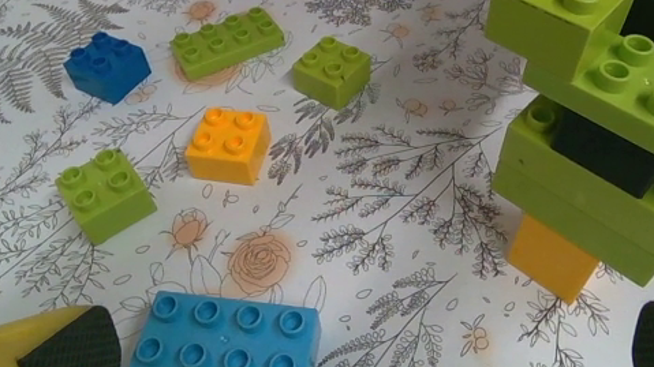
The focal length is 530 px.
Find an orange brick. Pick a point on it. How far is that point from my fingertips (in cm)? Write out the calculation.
Where the fingertips would meet: at (374, 329), depth ≈ 9.4 cm
Orange brick: at (227, 145), depth ≈ 25.1 cm
Forward = object depth - fingertip depth = 25.1 - 9.4 = 15.7 cm
Right of the fingertips ≈ -6.6 cm
Down from the fingertips ≈ -2.9 cm
Straight-line distance = √(forward² + right² + down²) = √(15.7² + (-6.6)² + (-2.9)²) = 17.3 cm
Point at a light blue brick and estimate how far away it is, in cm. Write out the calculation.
Pixel: (230, 349)
Edge pixels: (140, 334), (315, 360)
Span in the image = √((315 - 140)² + (360 - 334)²) = 177 px
True span ≈ 6.5 cm
Depth = focal length · true span / span in the image = 530 · 6.5 / 177 = 19.5 cm
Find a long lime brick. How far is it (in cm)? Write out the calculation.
Pixel: (228, 42)
Edge pixels: (176, 62), (275, 23)
Span in the image = √((275 - 176)² + (62 - 23)²) = 106 px
True span ≈ 6.4 cm
Depth = focal length · true span / span in the image = 530 · 6.4 / 106 = 32.0 cm
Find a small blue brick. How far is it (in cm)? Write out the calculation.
Pixel: (107, 66)
Edge pixels: (80, 90), (132, 44)
Span in the image = √((132 - 80)² + (90 - 44)²) = 69 px
True span ≈ 4.1 cm
Depth = focal length · true span / span in the image = 530 · 4.1 / 69 = 31.5 cm
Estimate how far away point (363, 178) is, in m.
0.26
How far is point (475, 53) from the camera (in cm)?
32.6
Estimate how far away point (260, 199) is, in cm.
25.7
